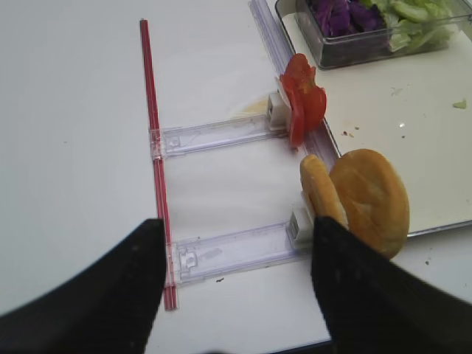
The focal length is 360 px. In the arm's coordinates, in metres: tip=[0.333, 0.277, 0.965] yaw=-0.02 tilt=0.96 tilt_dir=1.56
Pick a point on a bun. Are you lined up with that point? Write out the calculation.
Bun: at (371, 189)
Where the gripper would land if it went straight down: (238, 336)
Error right in the picture ≈ 0.102 m
Error up in the picture ≈ 0.089 m
Picture right, in the arm's axes = (cos(yaw), sin(yaw)) = (cos(-0.02), sin(-0.02)) = (1.000, -0.020)
Picture up, in the arm's axes = (-sin(yaw), cos(yaw)) = (0.020, 1.000)
Move = error right × picture right + error up × picture up = 0.102 × (1.000, -0.020) + 0.089 × (0.020, 1.000) = (0.104, 0.087) m
Target = tip + move = (0.333, 0.277) + (0.104, 0.087) = (0.437, 0.364) m
Length of the move = √(0.104² + 0.087²) = 0.136 m
Lined up (within 0.02 m)? 0.136 ≥ 0.02, so no
